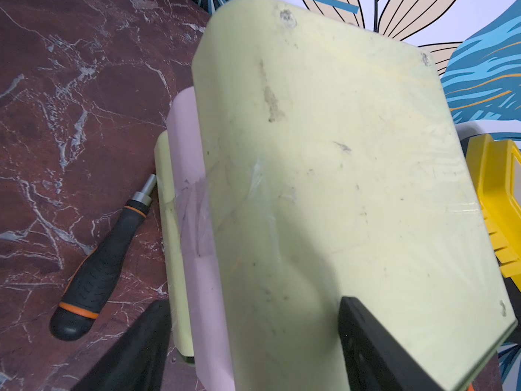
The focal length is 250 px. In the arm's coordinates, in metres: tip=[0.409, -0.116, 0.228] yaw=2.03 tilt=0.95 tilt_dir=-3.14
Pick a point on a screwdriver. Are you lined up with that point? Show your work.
Screwdriver: at (91, 285)
Where the gripper would land, going straight down: (253, 308)
Gap right in the picture ~ -0.053 m
Gap up in the picture ~ -0.001 m
Picture right, in the arm's axes = (cos(yaw), sin(yaw)) = (cos(2.03), sin(2.03)) = (-0.443, 0.896)
Picture up, in the arm's axes = (-sin(yaw), cos(yaw)) = (-0.896, -0.443)
Move = gap right * picture right + gap up * picture up = -0.053 * (-0.443, 0.896) + (-0.001) * (-0.896, -0.443) = (0.024, -0.047) m
Target = tip + move = (0.409, -0.116) + (0.024, -0.047) = (0.433, -0.163) m
Distance to move = sqrt(0.024**2 + (-0.047)**2) = 0.053 m
Lined up (within 0.02 m)? 0.053 >= 0.02, so no
